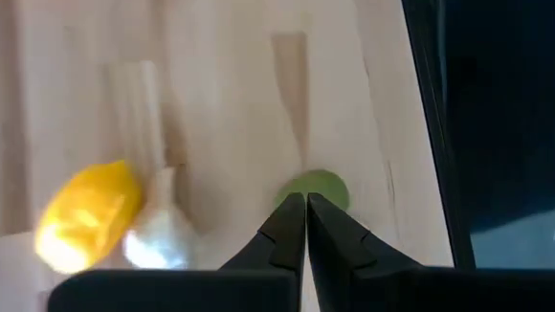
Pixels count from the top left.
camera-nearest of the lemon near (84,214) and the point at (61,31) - The lemon near (84,214).
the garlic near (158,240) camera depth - 185 millimeters.
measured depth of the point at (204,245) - 226 millimeters.
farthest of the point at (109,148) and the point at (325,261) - The point at (109,148).
